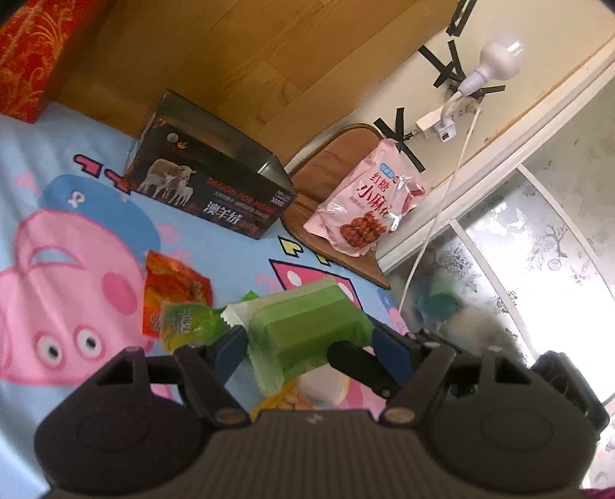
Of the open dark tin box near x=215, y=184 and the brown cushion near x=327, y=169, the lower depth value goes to the open dark tin box.
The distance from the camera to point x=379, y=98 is 440 millimetres.
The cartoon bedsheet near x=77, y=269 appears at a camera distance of 149 millimetres.
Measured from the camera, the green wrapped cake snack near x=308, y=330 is 143 millimetres away.
